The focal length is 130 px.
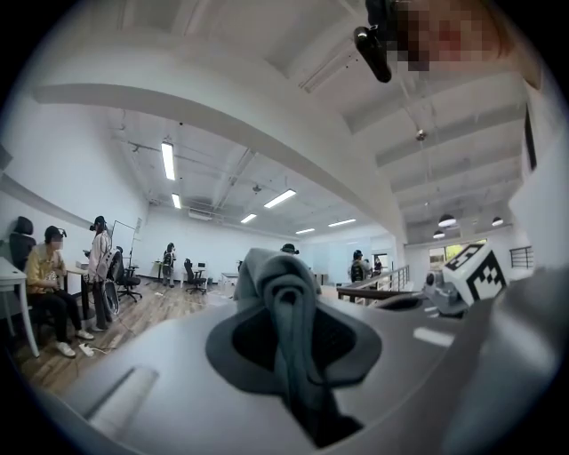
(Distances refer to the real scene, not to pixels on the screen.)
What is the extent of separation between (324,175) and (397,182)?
423.3 cm

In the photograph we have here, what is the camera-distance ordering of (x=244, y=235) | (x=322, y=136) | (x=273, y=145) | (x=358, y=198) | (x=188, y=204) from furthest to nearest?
(x=244, y=235) → (x=188, y=204) → (x=358, y=198) → (x=322, y=136) → (x=273, y=145)

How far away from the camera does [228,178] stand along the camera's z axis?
361.8cm

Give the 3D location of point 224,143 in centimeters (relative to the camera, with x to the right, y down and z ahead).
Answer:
(-134.2, -177.0, 242.4)

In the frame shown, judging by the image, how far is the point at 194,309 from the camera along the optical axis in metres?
2.46

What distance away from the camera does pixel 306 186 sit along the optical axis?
13.399 feet

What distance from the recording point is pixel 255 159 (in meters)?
3.02

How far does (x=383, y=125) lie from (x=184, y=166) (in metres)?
4.86

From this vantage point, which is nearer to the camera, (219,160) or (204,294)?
(219,160)

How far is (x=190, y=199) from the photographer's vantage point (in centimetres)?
483.1

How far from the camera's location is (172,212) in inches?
177.21

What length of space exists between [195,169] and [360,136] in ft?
13.81

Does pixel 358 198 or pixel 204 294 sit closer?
pixel 358 198

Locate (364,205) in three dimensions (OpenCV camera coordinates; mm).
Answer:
(1297, -358, 2074)

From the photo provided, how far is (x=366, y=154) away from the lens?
256.5 cm

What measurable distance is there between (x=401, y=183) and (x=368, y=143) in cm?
237.9

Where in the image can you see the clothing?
[283,293]

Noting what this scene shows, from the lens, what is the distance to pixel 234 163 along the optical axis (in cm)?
304.8
